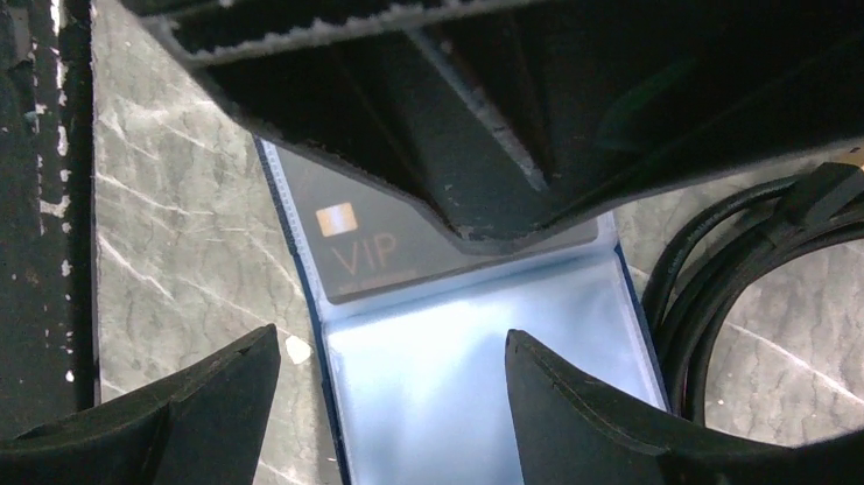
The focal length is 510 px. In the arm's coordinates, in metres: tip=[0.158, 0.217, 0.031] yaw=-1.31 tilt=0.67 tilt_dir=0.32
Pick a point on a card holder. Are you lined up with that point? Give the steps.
Card holder: at (418, 302)
Spot straight below the gripper: (393, 322)
Gap right in the picture ≈ 0.008 m
Gap up in the picture ≈ 0.006 m
Picture right, in the arm's axes = (cos(yaw), sin(yaw)) = (cos(-1.31), sin(-1.31)) = (0.258, -0.966)
Picture up, in the arm's axes = (-sin(yaw), cos(yaw)) = (0.966, 0.258)
Move = gap right · picture right + gap up · picture up = 0.008 · (0.258, -0.966) + 0.006 · (0.966, 0.258) = (0.008, -0.006) m
Goal = tip + move = (0.158, 0.217) + (0.008, -0.006) = (0.166, 0.211) m
Length of the move = √(0.008² + (-0.006)²) = 0.010 m
Lined up (within 0.02 m)? 0.010 < 0.02, so yes
